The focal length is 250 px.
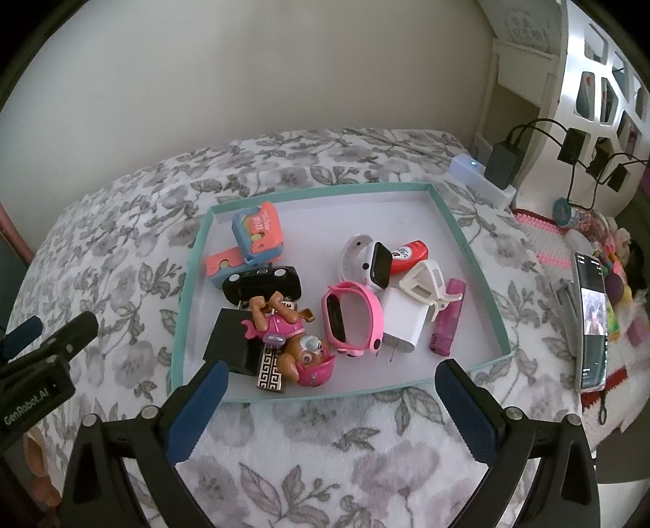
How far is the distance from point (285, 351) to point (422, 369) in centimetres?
11.9

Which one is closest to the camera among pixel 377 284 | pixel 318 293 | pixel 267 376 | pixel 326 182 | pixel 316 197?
pixel 267 376

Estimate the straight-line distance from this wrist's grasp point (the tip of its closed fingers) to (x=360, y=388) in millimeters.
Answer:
87

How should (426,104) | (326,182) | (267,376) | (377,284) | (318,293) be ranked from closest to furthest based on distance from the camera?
1. (267,376)
2. (377,284)
3. (318,293)
4. (326,182)
5. (426,104)

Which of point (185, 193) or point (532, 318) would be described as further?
point (185, 193)

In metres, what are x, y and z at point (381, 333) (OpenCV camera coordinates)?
(0.040, 0.036, 0.189)

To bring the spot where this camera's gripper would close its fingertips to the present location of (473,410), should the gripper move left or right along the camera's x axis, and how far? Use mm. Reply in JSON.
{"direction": "right", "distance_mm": 49}

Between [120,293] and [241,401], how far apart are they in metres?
0.261

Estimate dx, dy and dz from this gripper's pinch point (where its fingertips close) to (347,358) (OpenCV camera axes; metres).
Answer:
(0.015, 0.027, 0.083)

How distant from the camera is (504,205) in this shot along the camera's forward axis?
0.309 meters

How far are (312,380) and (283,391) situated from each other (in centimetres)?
3.4

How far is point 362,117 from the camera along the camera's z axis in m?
0.476

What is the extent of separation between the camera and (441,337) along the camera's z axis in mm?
206

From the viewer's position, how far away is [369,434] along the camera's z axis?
176 mm

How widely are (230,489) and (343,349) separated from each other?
16.4cm

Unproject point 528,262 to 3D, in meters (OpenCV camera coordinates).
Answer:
(0.269, -0.032, 0.259)

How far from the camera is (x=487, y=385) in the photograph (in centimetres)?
18.8

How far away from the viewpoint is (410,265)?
240 mm

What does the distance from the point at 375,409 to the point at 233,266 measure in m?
0.194

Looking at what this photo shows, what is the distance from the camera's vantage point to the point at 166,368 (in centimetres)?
21.2

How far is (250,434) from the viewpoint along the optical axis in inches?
7.05

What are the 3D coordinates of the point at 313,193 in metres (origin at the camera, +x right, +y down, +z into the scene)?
(-0.021, -0.116, 0.300)

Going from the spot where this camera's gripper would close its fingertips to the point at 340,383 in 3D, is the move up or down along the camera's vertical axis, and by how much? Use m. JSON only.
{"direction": "down", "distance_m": 0.045}

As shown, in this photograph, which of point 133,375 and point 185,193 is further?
point 185,193

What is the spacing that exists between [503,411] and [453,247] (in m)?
0.238

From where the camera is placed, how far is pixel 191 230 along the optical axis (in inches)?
12.47

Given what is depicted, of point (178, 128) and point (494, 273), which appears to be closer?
point (494, 273)
